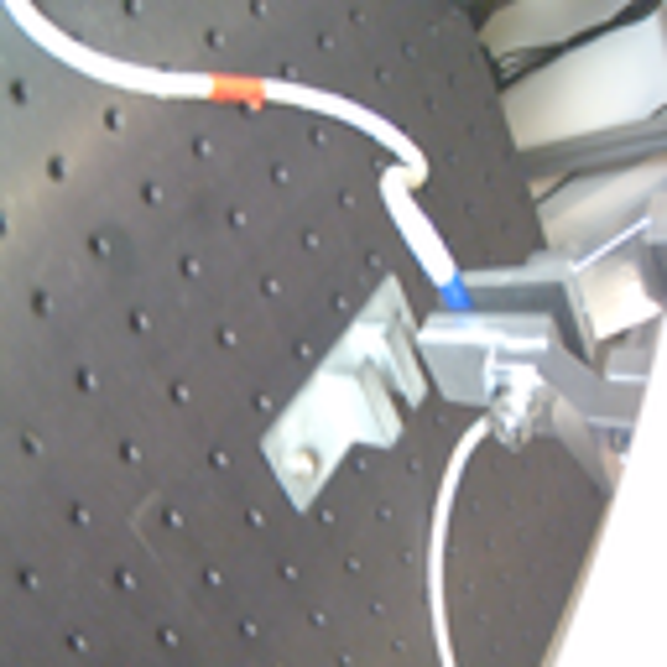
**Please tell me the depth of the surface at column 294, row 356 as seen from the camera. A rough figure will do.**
22 cm

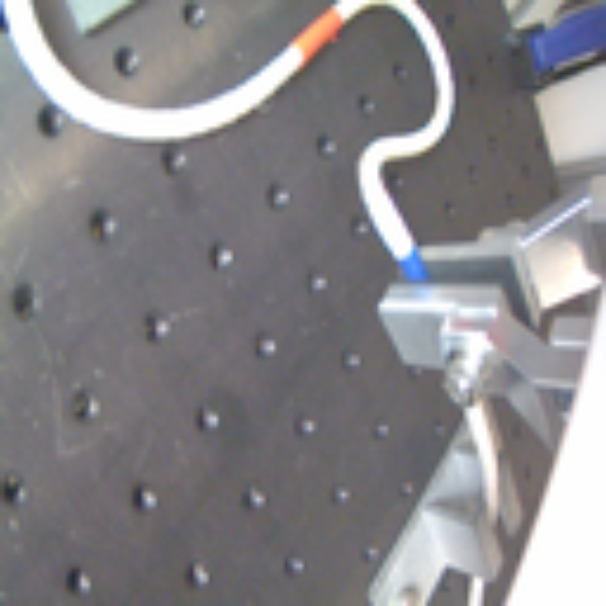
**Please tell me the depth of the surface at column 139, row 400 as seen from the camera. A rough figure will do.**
13 cm

